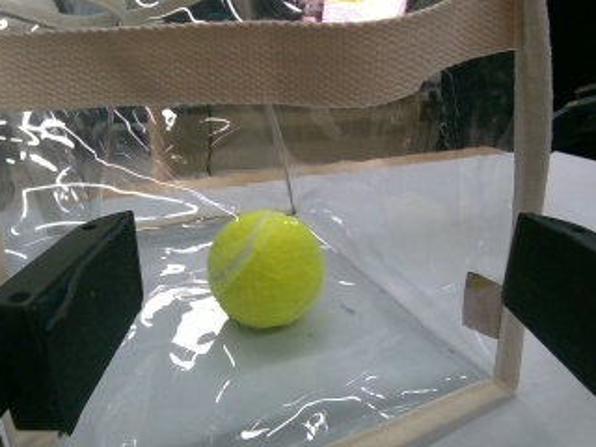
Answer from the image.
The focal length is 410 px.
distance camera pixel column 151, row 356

The depth is 0.217 metres.

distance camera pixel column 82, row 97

The depth is 0.106 metres.

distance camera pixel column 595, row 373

The depth is 0.077 metres.

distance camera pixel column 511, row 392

The depth is 0.205 metres.

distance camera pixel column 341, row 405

The depth is 0.196 metres.

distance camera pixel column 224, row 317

The depth is 0.250 metres.

